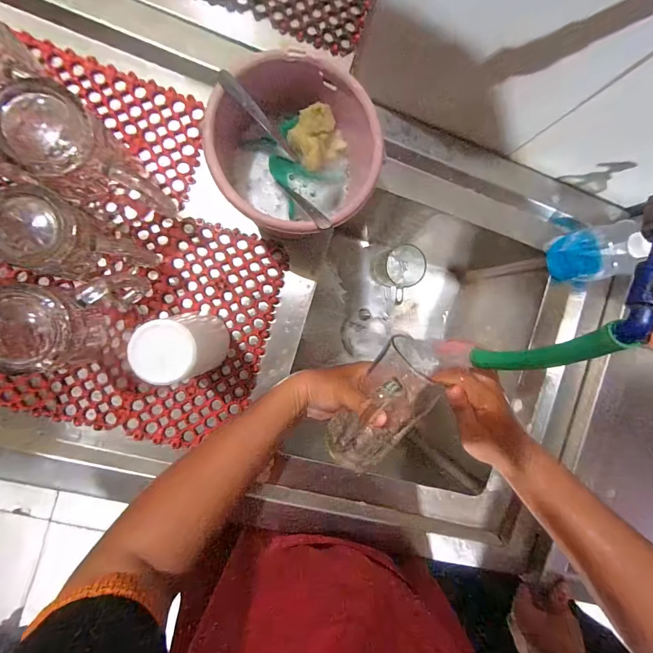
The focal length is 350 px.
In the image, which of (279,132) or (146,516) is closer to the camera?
(146,516)

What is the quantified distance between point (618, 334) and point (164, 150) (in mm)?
516

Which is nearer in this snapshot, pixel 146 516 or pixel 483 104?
pixel 146 516

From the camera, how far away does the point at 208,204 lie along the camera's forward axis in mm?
460

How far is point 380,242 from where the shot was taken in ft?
2.566

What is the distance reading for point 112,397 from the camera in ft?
1.482

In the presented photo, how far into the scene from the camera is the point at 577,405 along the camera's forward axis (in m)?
0.546

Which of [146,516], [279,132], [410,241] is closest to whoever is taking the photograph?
[146,516]

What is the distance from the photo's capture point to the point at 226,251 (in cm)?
47.1

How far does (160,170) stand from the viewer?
1.497 ft

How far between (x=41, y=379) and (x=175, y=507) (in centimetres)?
25.5

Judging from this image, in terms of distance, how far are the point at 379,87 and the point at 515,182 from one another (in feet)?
0.796

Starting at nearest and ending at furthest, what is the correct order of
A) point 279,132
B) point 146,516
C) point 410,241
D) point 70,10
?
point 146,516 → point 279,132 → point 70,10 → point 410,241

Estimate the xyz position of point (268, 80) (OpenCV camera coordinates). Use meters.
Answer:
(-0.057, -0.240, 0.343)

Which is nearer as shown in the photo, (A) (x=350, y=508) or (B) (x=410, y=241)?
(A) (x=350, y=508)

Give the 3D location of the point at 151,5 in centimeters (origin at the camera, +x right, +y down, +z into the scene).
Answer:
(-21.8, -39.8, 43.7)

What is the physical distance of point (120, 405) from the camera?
0.452 meters

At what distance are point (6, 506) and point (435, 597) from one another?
4.991 ft

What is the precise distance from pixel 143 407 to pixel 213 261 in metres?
0.213

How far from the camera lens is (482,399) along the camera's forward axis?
38.0 centimetres

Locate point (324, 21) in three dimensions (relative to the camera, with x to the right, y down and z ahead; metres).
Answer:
(-0.002, -0.407, 0.467)

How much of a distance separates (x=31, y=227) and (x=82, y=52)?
25.6cm

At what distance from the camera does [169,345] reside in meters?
0.315
